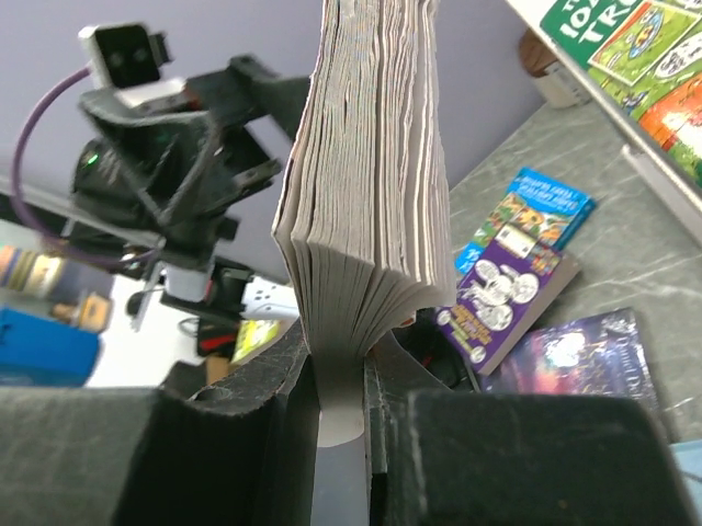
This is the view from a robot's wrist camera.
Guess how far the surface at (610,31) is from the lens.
It's roughly 0.237 m from the lens.

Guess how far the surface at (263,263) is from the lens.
It's roughly 0.914 m from the lens.

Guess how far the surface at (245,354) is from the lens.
It's roughly 0.947 m from the lens.

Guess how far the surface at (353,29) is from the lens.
It's roughly 0.120 m from the lens.

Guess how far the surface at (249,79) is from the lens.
It's roughly 0.329 m from the lens.

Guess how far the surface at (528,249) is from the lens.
It's roughly 0.611 m from the lens.

